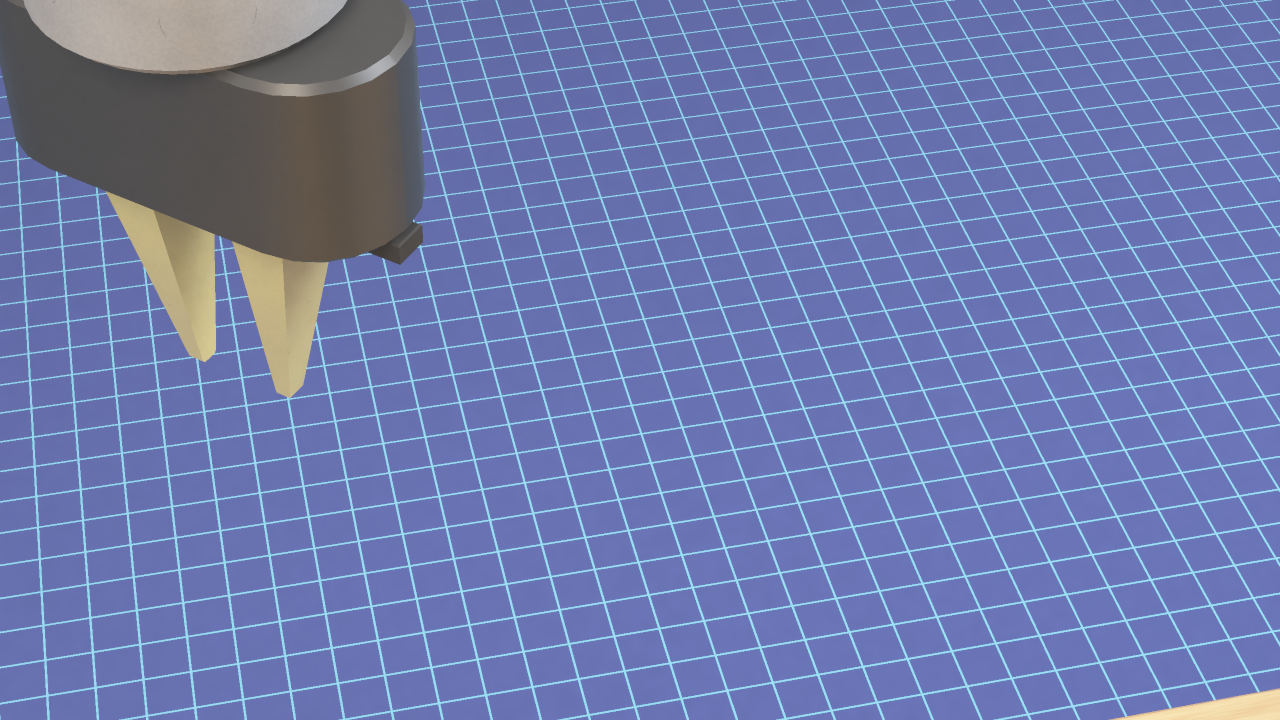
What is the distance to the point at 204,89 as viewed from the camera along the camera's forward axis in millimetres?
494

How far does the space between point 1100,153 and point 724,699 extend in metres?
0.709

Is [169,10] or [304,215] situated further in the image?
[304,215]

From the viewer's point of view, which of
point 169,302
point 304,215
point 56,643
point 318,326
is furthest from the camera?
point 318,326

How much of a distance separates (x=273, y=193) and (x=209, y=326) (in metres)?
0.095

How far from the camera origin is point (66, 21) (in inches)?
19.01

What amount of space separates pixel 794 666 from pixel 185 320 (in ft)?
3.463

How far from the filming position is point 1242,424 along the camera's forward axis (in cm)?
177.4

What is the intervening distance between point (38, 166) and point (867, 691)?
89.1cm

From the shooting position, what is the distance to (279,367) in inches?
22.64

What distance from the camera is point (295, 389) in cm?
58.4

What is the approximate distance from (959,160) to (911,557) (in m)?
0.481

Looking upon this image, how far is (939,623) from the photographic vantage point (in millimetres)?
1621

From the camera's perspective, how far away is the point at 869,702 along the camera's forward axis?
1.567 metres

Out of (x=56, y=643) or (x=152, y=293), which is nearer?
(x=56, y=643)

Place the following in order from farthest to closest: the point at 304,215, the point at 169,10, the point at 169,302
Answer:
the point at 169,302 > the point at 304,215 > the point at 169,10

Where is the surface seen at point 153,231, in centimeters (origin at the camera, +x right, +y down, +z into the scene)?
(-11.8, -3.1, 55.7)

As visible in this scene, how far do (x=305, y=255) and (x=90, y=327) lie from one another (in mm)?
1378

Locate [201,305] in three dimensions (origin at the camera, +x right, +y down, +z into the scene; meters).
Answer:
(-0.111, -0.014, 0.584)

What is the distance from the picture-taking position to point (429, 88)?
2.090 m

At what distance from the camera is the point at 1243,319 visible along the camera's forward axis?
1.865 m

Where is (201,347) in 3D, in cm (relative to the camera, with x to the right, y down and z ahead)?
(-11.2, -0.3, 59.1)

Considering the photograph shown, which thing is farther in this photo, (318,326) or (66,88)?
(318,326)
